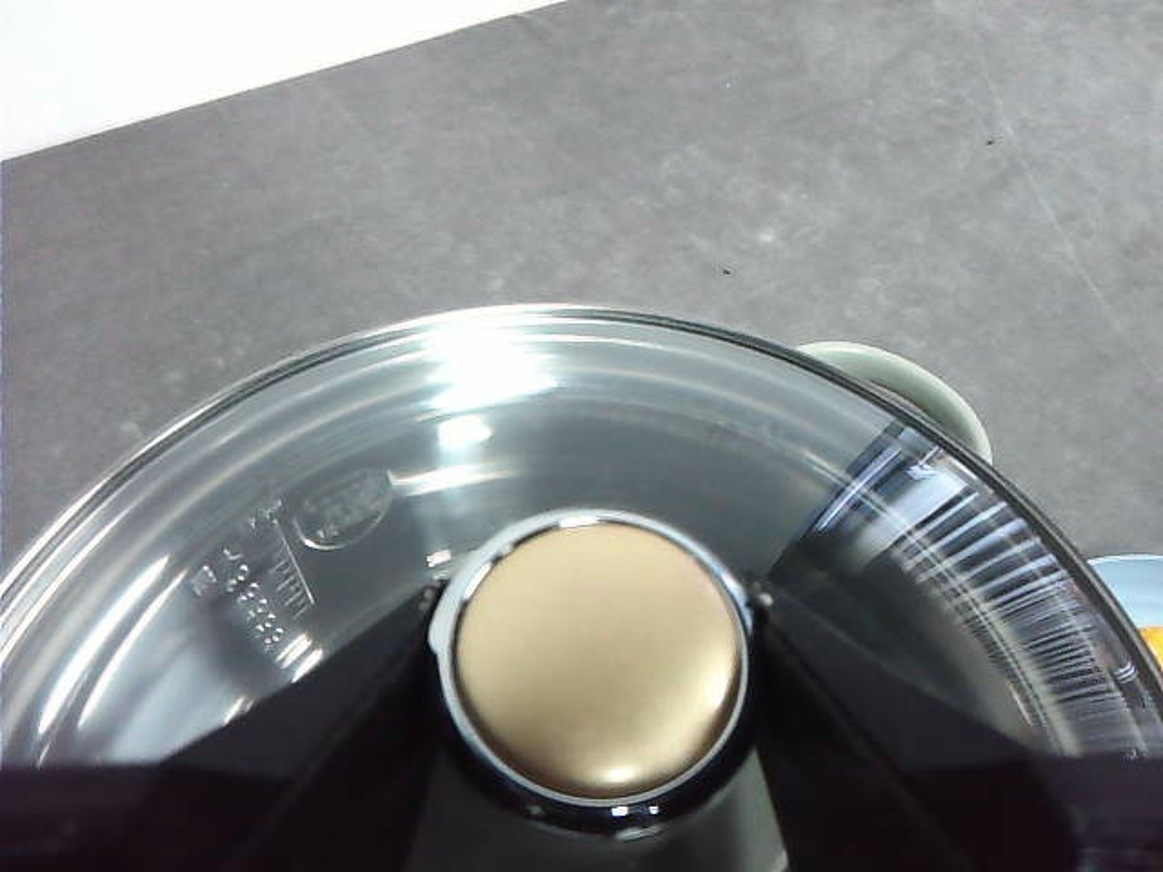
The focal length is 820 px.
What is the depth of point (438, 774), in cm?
11.0
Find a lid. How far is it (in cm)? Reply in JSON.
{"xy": [611, 489], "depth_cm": 22.3}
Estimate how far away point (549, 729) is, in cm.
9.4
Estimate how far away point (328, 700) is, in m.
0.09
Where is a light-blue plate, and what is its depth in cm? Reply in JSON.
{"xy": [1133, 576], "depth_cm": 32.3}
